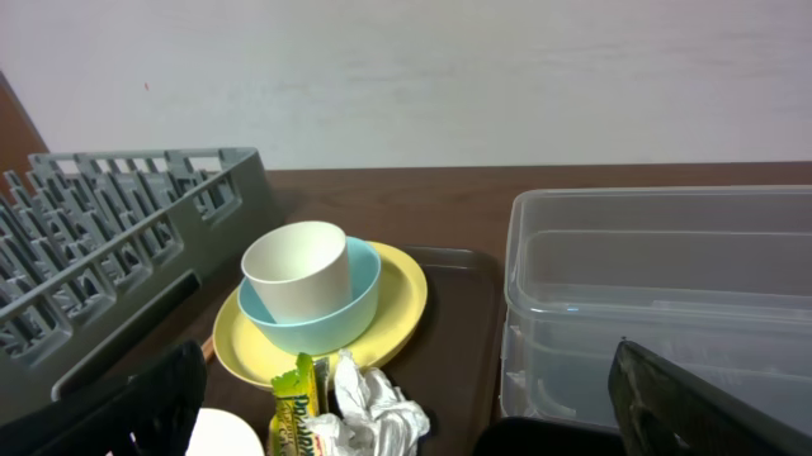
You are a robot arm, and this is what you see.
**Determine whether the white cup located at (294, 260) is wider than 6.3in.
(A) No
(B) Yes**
A

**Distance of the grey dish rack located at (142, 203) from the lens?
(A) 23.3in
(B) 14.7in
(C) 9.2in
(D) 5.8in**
A

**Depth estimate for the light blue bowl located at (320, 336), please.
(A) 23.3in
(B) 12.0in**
B

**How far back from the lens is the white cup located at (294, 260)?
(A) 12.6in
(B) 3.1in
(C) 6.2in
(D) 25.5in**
A

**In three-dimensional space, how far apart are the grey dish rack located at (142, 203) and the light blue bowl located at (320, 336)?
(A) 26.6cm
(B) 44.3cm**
B

